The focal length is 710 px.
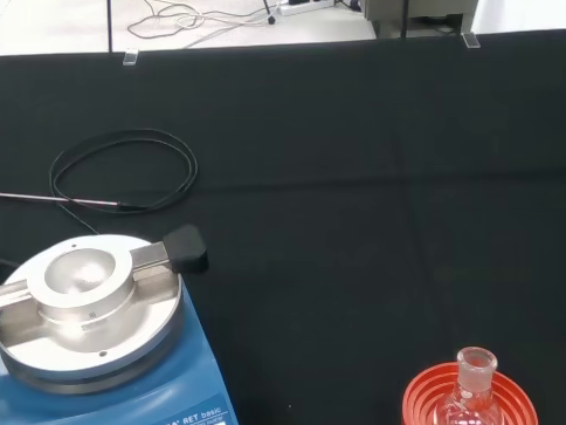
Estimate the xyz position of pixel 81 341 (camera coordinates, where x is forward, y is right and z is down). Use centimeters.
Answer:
(51.8, -14.5, 9.3)

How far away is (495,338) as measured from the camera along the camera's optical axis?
2.058ft

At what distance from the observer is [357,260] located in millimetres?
706

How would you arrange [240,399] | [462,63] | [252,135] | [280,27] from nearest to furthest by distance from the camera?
[240,399] < [252,135] < [462,63] < [280,27]

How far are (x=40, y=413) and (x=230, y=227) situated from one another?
295mm

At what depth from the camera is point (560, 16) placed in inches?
59.16

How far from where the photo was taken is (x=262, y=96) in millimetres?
947

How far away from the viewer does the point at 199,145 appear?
0.864 m

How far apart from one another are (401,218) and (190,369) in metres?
0.312

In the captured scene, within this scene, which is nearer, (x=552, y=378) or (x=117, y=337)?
(x=117, y=337)

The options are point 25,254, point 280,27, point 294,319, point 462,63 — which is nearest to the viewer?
point 294,319

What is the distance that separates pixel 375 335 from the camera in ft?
2.080

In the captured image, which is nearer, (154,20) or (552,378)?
(552,378)

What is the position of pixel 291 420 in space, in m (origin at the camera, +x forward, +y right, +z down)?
(0.570, 0.007, 0.166)

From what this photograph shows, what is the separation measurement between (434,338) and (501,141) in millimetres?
326

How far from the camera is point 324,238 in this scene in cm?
73.3

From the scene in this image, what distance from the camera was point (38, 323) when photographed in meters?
0.533

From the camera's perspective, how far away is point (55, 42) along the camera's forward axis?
2673mm

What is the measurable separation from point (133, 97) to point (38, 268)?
0.453 meters

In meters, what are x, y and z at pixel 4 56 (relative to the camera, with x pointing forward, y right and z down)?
(1.048, -0.404, -0.226)

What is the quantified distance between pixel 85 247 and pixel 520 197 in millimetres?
465

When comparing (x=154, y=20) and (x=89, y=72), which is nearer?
(x=89, y=72)

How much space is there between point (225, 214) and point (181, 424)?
0.295 meters
